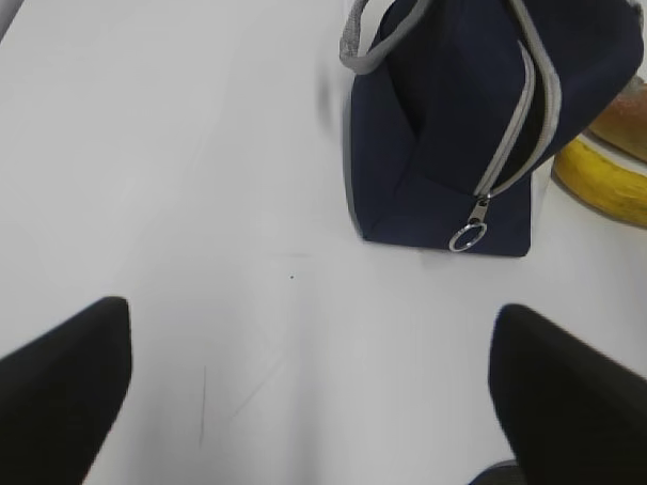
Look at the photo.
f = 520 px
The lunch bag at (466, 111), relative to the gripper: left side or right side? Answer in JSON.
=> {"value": "right"}
